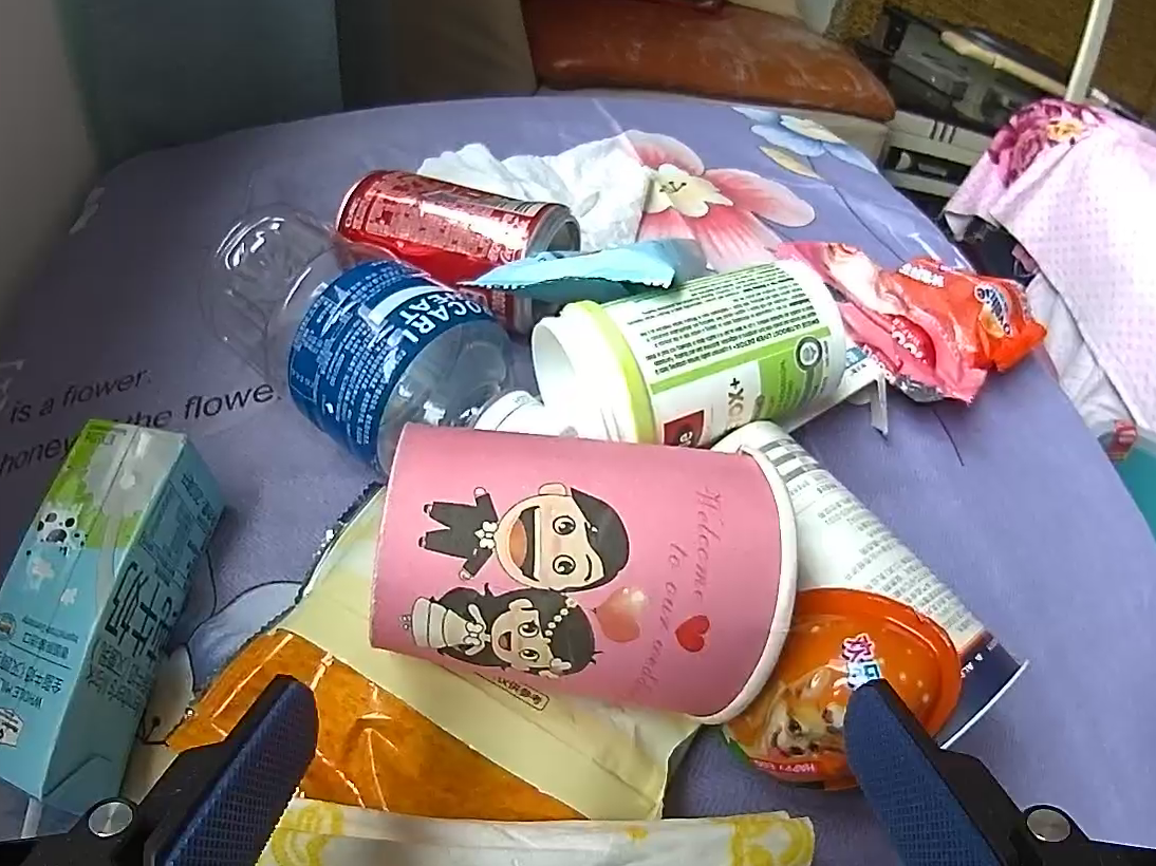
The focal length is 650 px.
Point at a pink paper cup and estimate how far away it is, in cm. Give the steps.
Position in the image: (636, 576)
Opposite edges: (381, 532), (793, 598)
Span in pixels = √((793 − 381)² + (598 − 532)²) = 417 px
Actual span ≈ 8.5 cm
Depth = focal length × actual span / span in pixels = 650 × 8.5 / 417 = 13.2 cm
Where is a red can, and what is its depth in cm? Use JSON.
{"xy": [454, 232], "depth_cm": 23.0}
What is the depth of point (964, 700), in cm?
13.0
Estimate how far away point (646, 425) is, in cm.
16.9
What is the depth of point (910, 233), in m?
0.351
